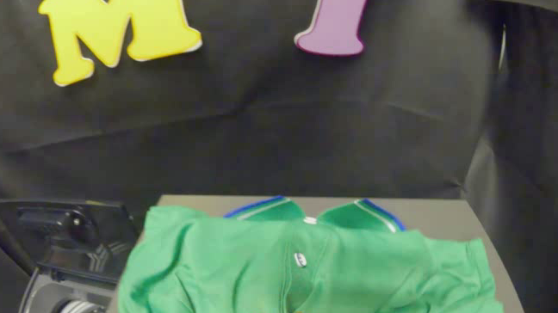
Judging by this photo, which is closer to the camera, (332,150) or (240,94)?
(240,94)

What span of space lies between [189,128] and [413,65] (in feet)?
1.656

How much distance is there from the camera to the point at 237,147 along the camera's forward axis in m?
0.671

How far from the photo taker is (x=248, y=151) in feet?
2.225

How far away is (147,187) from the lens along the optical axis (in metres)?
0.726

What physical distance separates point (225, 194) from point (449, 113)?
1.981 ft

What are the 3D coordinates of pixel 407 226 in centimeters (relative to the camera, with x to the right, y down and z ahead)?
(13.2, 7.7, 25.9)

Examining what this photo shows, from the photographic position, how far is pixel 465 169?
56.1 centimetres

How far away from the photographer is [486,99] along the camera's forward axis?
1.461 feet

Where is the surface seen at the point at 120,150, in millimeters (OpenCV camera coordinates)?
(-402, -37, 650)

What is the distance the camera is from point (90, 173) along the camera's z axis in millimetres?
685

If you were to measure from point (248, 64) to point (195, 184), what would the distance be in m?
0.383

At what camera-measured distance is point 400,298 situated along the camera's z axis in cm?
15.8

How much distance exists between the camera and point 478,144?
0.508m

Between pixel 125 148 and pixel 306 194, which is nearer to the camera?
pixel 125 148

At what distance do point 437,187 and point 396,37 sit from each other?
16.75 inches

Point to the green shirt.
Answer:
[330, 299]

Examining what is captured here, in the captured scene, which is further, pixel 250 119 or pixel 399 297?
pixel 250 119
